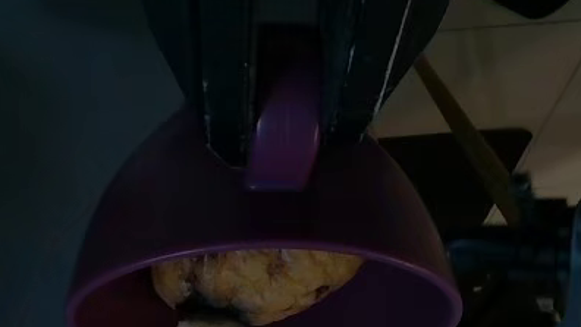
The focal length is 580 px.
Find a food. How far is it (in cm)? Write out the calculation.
Location: (223, 292)
Endpoints: (166, 302), (354, 275)
Apparent size = √((354 - 166)² + (302 - 275)²) = 190 px
Physical size ≈ 5.2 cm
Distance = focal length · physical size / apparent size = 580 · 5.2 / 190 = 15.9 cm
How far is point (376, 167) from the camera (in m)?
0.104
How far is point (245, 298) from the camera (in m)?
0.154
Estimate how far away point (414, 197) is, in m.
0.116
